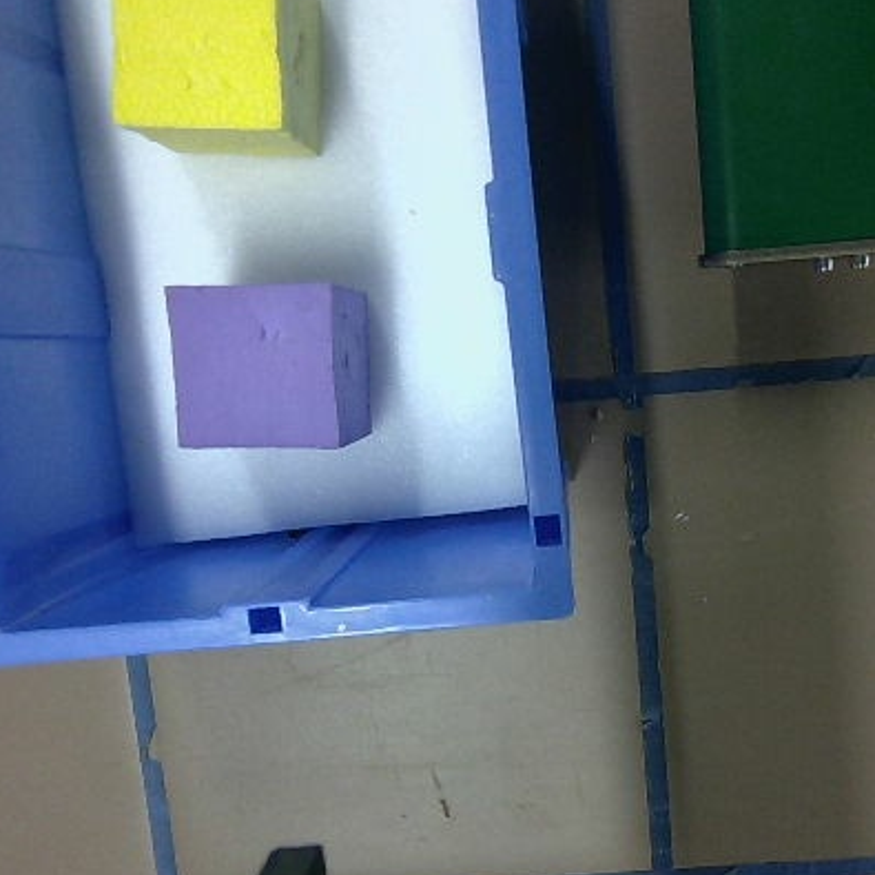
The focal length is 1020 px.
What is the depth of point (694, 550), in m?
0.468
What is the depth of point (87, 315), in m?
0.410
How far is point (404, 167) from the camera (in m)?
0.415
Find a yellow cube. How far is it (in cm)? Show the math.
Location: (211, 49)
Endpoints: (114, 60), (320, 60)
Span in pixels = 320 - 114 = 206 px
Physical span ≈ 7.5 cm
Depth = focal length * physical span / span in pixels = 1020 * 7.5 / 206 = 37.1 cm
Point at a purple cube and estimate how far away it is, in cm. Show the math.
Location: (264, 364)
Endpoints: (267, 284), (271, 447)
Span in pixels = sqrt((271 - 267)^2 + (447 - 284)^2) = 163 px
Physical span ≈ 5.8 cm
Depth = focal length * physical span / span in pixels = 1020 * 5.8 / 163 = 36.3 cm
